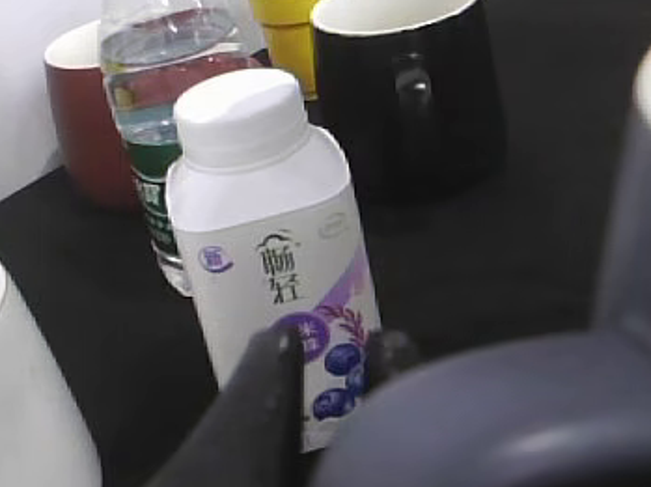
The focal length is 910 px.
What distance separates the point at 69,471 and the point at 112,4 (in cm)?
16.6

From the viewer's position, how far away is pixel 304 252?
264 mm

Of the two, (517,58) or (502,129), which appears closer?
(502,129)

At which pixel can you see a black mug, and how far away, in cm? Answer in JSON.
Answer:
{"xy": [401, 83], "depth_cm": 38.4}

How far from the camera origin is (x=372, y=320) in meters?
0.291

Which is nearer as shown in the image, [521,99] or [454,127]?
[454,127]

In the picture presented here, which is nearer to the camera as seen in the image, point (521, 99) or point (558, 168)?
point (558, 168)

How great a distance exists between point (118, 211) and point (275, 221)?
21.2 cm

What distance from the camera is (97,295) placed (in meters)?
0.391

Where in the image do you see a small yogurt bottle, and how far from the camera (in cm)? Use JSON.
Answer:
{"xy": [263, 239], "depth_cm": 25.9}

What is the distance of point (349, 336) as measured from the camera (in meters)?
0.282

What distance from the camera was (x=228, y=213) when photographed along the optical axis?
0.845ft

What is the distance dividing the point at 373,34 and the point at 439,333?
13.5 cm

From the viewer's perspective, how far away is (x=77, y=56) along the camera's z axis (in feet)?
1.485

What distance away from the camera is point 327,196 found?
26.2 centimetres

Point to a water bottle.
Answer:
(163,51)

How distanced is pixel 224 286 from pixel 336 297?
0.110ft

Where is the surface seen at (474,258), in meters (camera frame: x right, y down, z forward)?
(0.059, 0.006, 0.364)

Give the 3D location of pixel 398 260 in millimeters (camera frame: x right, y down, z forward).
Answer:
(29, 7, 373)

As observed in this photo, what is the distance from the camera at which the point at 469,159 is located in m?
0.404
